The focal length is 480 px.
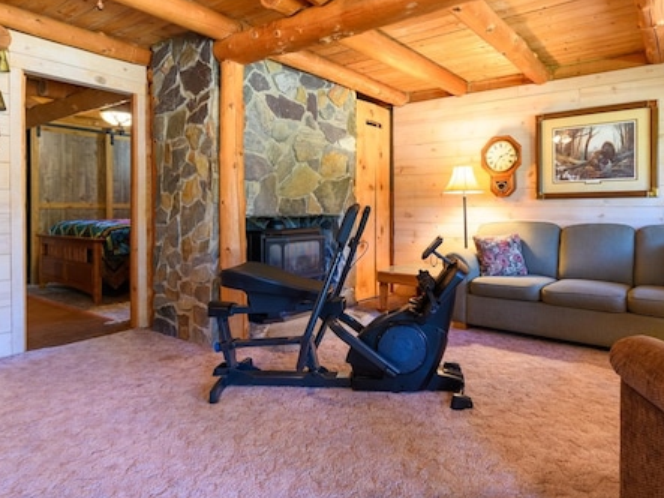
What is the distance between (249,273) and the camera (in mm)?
2656

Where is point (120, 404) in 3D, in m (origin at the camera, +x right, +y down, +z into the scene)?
(-1.10, 0.81, 2.57)

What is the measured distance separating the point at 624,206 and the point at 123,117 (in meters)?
5.60

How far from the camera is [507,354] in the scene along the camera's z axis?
3341mm

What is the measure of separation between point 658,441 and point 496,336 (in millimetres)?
2630

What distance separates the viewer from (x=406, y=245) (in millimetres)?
5566

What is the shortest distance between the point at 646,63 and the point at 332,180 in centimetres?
292

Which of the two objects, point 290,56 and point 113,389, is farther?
point 290,56

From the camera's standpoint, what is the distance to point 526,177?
4.65 m

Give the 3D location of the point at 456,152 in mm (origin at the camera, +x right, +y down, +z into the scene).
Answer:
(1342, -1038, 5097)

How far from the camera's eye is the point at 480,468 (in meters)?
1.86

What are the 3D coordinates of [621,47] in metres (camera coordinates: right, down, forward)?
(2.41, -1.68, 3.89)

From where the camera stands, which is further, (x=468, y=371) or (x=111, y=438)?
(x=468, y=371)

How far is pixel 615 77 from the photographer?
411cm

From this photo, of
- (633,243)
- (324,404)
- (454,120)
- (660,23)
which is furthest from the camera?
(454,120)

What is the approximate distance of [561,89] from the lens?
4.41 m

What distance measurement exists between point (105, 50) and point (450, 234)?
3.60 meters

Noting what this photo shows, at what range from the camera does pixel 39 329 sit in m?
4.27

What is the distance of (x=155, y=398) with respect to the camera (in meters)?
2.64

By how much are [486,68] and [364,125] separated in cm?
140

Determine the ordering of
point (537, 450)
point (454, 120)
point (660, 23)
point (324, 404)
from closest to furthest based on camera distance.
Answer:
point (537, 450), point (324, 404), point (660, 23), point (454, 120)

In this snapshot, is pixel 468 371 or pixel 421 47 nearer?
pixel 468 371

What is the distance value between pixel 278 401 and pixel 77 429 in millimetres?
938
